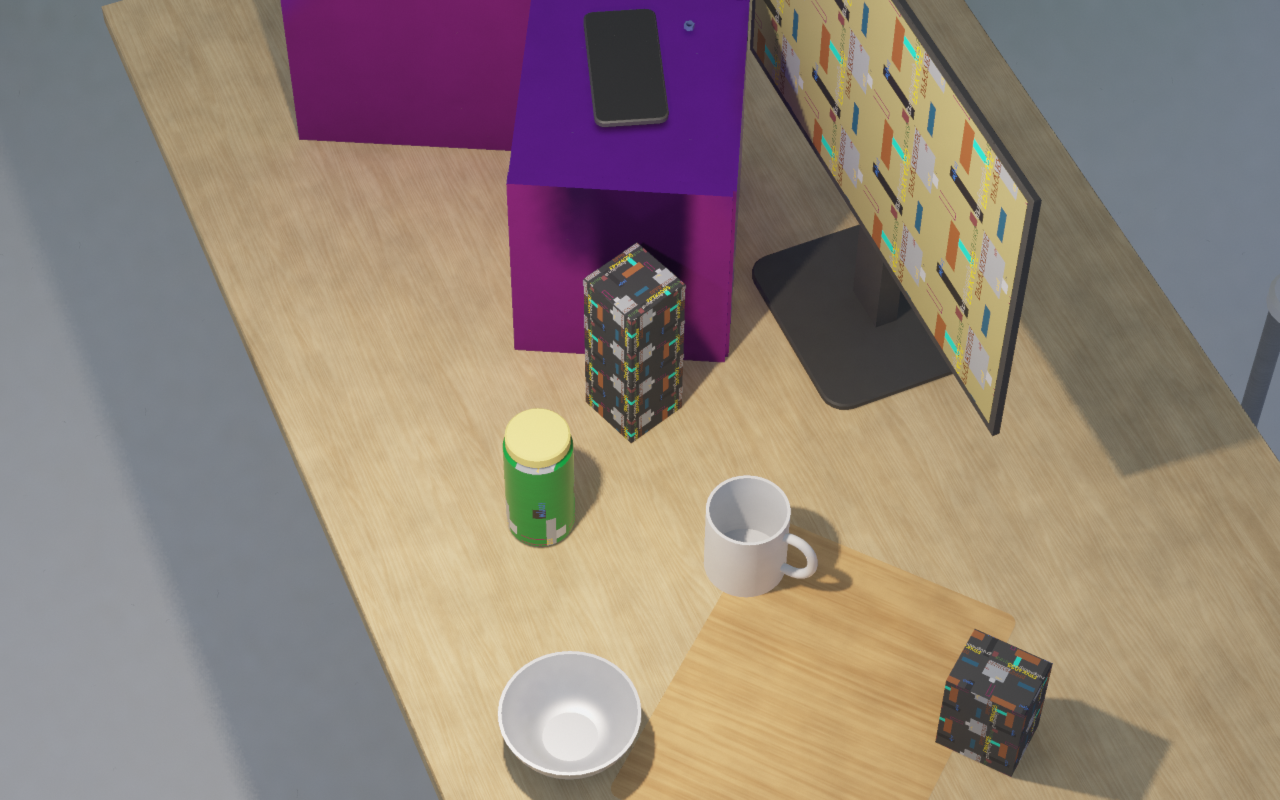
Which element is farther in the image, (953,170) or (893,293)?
(893,293)

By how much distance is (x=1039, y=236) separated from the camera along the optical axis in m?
3.112

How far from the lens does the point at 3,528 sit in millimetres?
3865

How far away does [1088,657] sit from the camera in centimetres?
279.0

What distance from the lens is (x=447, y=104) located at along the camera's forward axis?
3.124 meters

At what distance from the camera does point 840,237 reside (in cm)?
309.7

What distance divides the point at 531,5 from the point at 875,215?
0.421 m

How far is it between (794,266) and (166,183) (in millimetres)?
1467

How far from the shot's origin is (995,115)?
126.73 inches

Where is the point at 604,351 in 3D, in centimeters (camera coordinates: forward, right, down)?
(286.6, -3.6, -4.9)

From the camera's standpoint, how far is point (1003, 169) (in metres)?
2.534

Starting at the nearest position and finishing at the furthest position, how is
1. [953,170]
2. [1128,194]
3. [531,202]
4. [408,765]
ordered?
[953,170]
[531,202]
[408,765]
[1128,194]

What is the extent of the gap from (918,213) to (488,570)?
0.556 m

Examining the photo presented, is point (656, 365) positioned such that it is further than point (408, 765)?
No

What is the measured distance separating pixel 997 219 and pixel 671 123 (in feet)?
1.349

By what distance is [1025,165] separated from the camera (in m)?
3.174

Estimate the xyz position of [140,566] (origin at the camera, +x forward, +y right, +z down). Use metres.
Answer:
(3.829, -0.673, 0.224)
